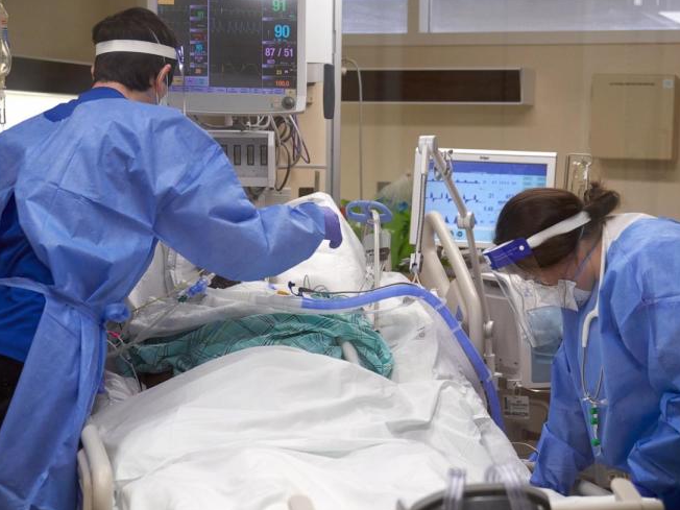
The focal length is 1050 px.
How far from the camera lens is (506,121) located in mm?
5090

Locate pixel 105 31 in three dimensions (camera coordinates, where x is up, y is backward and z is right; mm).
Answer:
(553, -2630, -580)

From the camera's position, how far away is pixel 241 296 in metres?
2.81

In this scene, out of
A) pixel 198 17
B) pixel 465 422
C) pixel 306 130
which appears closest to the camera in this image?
pixel 465 422

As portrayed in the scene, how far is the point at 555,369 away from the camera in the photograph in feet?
7.58

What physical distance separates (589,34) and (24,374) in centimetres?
340

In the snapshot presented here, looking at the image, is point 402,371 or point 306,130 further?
point 306,130

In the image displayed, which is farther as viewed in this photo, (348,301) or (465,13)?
(465,13)

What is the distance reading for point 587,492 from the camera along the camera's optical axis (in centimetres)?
204

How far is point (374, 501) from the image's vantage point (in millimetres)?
1713

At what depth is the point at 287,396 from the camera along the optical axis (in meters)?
2.18

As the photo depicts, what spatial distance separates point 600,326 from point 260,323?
954 millimetres

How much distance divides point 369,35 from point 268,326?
3.00 meters

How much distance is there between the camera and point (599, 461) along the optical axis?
2.16 meters

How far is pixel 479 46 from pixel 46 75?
6.73ft

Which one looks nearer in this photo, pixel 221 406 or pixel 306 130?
pixel 221 406

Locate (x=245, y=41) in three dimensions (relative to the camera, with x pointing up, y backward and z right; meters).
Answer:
(0.75, -3.70, -0.33)

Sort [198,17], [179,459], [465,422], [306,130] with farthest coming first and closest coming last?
1. [306,130]
2. [198,17]
3. [465,422]
4. [179,459]

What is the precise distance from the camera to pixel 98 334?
93.1 inches

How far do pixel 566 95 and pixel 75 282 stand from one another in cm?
319

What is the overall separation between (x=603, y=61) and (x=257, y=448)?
3.45 m

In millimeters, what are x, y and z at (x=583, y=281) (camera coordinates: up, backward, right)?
(-52, -2069, 482)

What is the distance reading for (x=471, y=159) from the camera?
395 cm
